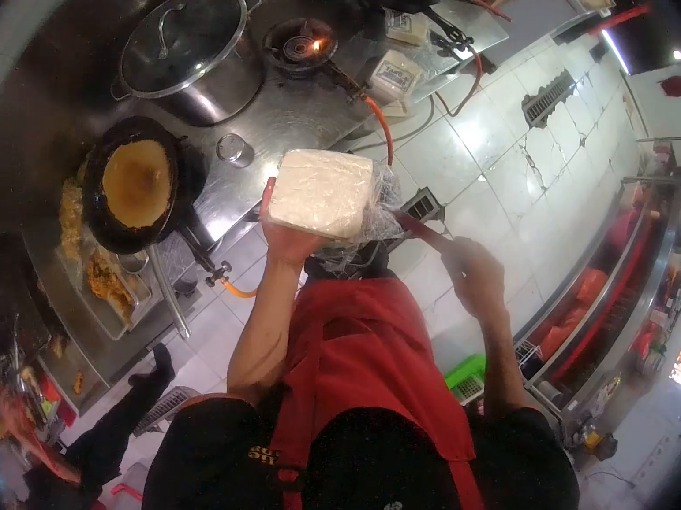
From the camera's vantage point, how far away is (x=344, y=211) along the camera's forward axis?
1.173 ft

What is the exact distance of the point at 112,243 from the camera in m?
0.525

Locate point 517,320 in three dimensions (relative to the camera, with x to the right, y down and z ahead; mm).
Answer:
(1228, 452, 1559)

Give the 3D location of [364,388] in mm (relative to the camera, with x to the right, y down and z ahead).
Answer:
(25, 135, 250)

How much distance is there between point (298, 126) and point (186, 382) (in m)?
1.574

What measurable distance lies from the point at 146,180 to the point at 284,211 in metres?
0.412

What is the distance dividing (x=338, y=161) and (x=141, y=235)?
51.6 centimetres

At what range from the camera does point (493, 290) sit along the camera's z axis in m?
0.362

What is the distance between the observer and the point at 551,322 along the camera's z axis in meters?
1.448

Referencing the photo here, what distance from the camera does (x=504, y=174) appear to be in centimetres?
142.9

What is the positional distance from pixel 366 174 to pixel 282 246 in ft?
0.533

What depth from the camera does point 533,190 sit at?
1.466m

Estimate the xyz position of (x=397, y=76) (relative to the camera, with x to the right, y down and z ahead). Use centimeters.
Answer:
(15.9, -48.9, 61.8)

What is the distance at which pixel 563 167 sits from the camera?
145.5 cm

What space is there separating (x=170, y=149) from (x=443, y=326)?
151.8 cm

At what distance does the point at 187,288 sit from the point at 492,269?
1122mm

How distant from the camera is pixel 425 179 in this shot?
1.377m

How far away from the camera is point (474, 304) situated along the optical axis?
0.373 metres
